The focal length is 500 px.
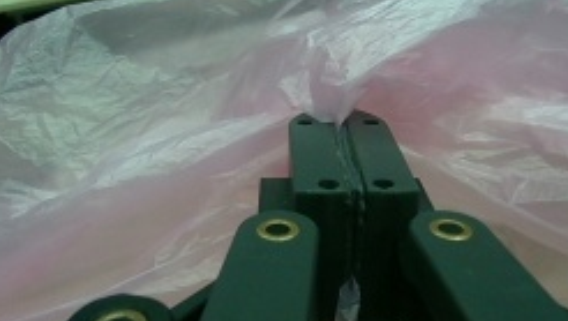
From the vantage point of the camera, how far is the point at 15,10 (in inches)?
52.90

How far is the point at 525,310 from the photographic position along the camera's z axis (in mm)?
58

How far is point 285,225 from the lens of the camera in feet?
0.248

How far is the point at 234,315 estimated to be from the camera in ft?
0.192

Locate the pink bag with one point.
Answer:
(520,65)
